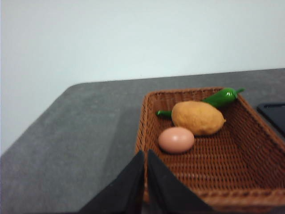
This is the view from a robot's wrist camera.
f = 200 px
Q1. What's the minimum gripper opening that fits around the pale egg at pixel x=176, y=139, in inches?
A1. Probably around 2.3 in.

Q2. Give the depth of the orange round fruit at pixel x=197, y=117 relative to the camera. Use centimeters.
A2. About 34.7 cm from the camera.

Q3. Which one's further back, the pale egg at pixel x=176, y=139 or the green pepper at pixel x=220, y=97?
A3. The green pepper, by depth.

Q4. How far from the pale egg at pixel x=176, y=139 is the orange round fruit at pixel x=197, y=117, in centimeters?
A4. 5.8 cm

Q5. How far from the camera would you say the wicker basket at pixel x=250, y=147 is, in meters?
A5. The depth is 0.314 m.

